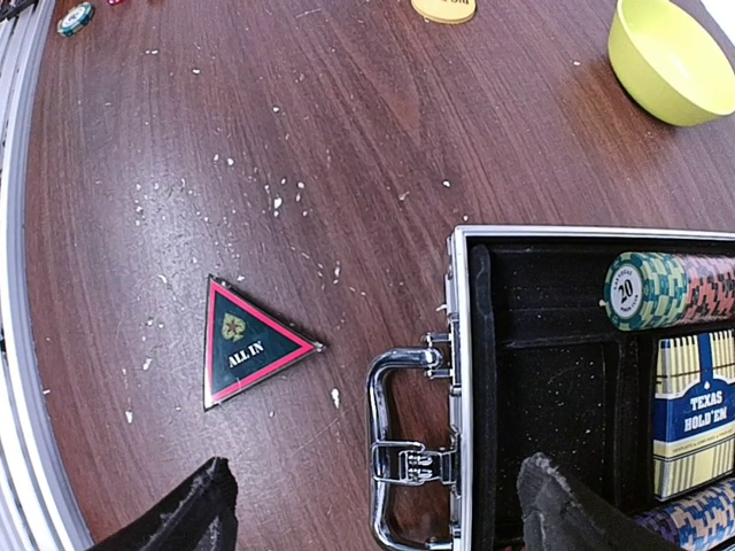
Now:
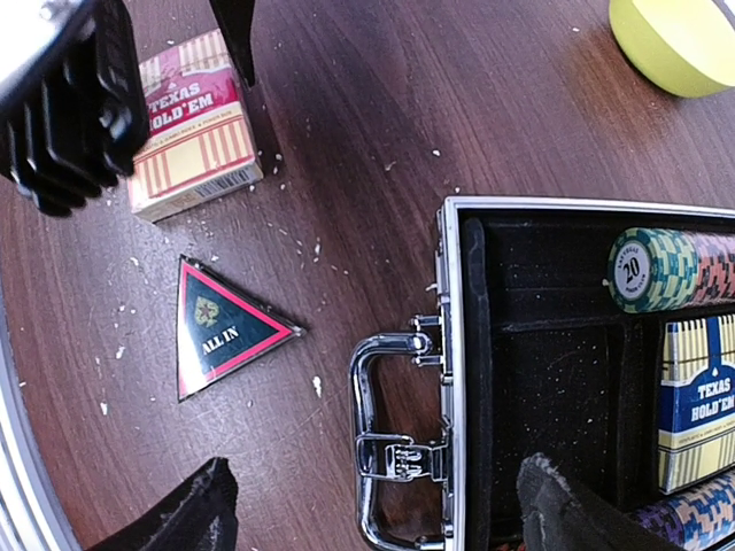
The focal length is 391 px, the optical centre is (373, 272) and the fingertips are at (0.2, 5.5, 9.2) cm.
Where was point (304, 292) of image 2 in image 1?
[325, 311]
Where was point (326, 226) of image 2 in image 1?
[345, 251]
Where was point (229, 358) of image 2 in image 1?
[253, 371]
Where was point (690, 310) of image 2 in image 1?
[682, 327]
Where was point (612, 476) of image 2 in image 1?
[610, 485]
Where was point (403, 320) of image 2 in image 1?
[415, 337]
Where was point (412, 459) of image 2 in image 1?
[424, 464]
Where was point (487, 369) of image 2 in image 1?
[492, 381]
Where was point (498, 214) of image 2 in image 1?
[503, 241]
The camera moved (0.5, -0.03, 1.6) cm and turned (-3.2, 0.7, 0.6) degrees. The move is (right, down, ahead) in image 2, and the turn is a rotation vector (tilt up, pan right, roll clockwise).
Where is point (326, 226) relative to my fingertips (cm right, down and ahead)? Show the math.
In image 1: (345, 251)
Lens distortion: small
Corrected for the turn = (345, 251) rotated by (3.2, -0.7, -0.6) degrees = (340, 229)
Disparity in x = 340 - 326 = 14 px
Pixels from centre = 340 - 373 = -33 px
Depth = (focal length · move right - pixels from centre · move ahead) / disparity = (391 · 0.5 - (-33) · 1.6) / 14 = (195.5 - (-52.8)) / 14 = 248.3 / 14 = 17.7 cm
Right of the camera = (x - centre x) · depth / focal length = (326 - 373) · 17.7 / 391 = -2.1 cm
Down from the camera = (y - centre y) · depth / focal length = (226 - 272) · 17.7 / 391 = -2.1 cm
Offset = (right, down, depth) - fingertips = (-2.1, -2.1, 17.7) - (0.2, 5.5, 9.2) = (-2.3, -7.6, 8.5) cm
Between the fingers? no
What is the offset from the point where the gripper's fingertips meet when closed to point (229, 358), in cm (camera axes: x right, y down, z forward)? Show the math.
In image 1: (253, 371)
Lens distortion: too large to triangulate
Depth ≈ 15.8 cm
Right of the camera ≈ -6.2 cm
Down from the camera ≈ 3.7 cm
Offset = (right, down, depth) - fingertips = (-6.2, 3.7, 15.8) - (0.2, 5.5, 9.2) = (-6.4, -1.8, 6.6) cm
Between the fingers? no
